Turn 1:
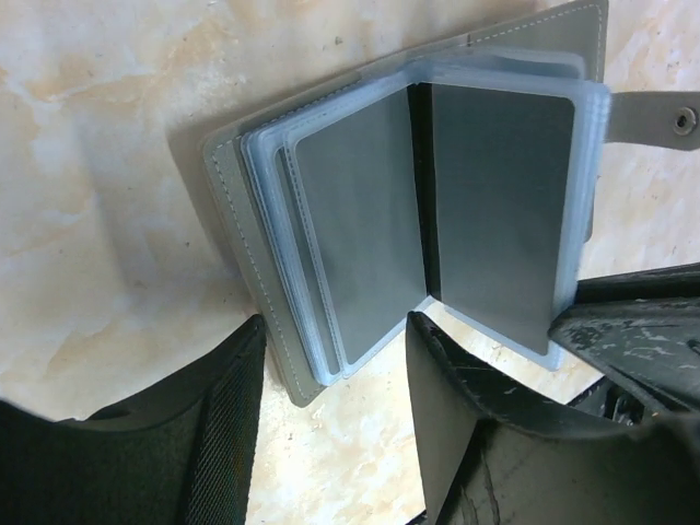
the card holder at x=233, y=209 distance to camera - 13.0 cm
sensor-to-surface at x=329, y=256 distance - 14.8 cm
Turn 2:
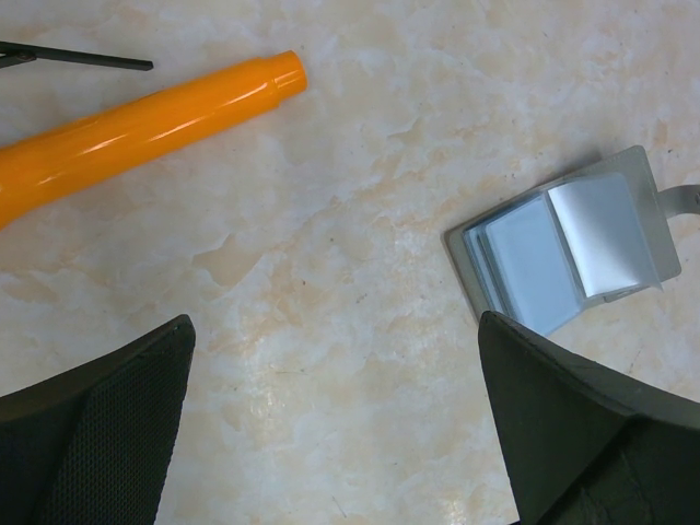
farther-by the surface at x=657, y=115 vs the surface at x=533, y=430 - 27.0 cm
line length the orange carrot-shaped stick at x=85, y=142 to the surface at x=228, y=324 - 13.2 cm
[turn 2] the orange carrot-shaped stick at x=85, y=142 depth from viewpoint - 24.1 cm
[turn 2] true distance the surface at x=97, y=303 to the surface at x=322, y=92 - 19.1 cm
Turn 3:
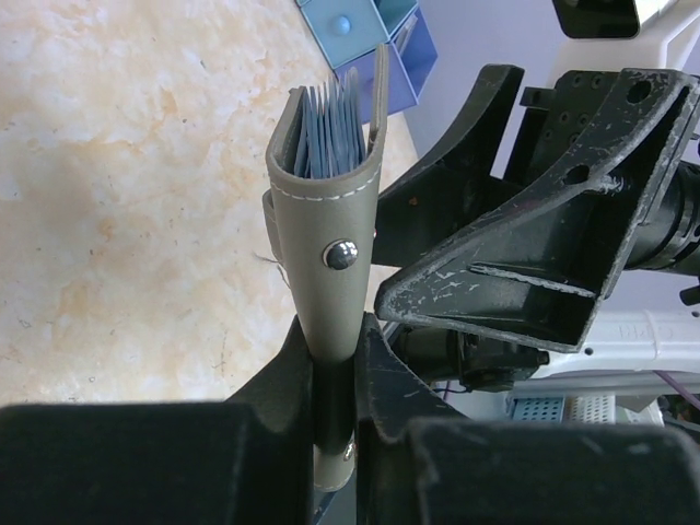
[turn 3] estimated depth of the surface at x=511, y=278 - 17.2 cm
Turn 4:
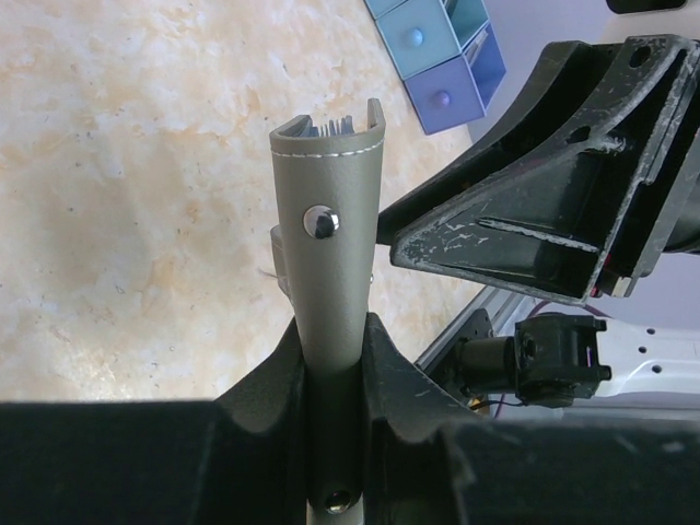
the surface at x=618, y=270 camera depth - 19.1 cm
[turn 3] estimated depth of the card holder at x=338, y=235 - 9.0 cm
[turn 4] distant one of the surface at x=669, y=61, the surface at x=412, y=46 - the surface at x=412, y=46
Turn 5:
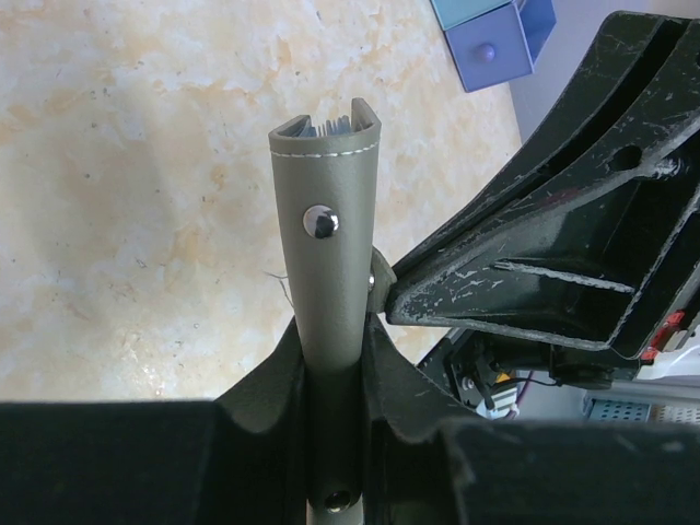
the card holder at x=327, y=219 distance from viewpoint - 8.8 cm
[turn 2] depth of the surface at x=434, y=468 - 34.7 cm
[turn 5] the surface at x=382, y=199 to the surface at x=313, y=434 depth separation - 30.5 cm
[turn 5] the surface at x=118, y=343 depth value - 22.9 cm
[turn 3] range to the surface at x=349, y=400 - 11.0 cm
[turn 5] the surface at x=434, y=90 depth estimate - 49.4 cm
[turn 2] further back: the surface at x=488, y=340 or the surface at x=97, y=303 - the surface at x=97, y=303
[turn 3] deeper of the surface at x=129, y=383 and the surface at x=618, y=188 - the surface at x=129, y=383
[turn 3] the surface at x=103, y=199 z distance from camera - 28.4 cm
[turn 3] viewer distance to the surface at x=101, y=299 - 27.2 cm
